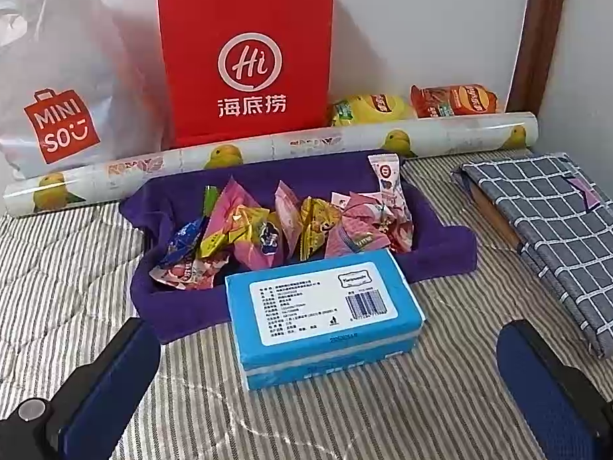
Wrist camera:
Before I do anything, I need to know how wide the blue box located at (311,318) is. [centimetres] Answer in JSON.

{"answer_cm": 10}

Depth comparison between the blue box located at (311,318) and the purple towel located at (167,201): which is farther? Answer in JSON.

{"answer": "purple towel"}

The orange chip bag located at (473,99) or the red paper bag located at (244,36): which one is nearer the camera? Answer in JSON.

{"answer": "red paper bag"}

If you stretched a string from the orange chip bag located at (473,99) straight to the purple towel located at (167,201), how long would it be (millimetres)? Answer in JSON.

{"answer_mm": 558}

